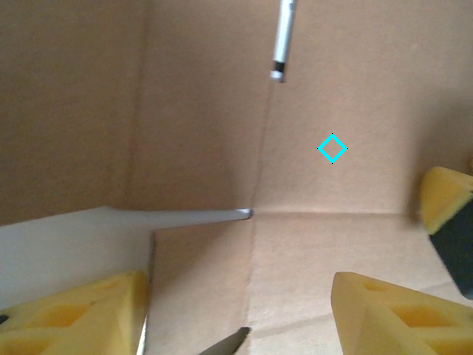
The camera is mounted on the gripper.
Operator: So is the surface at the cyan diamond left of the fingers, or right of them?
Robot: Right, no doubt.
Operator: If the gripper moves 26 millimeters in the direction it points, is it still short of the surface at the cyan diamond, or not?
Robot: Yep.
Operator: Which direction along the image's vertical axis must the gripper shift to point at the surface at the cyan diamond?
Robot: It has to go up to point at the surface at the cyan diamond.
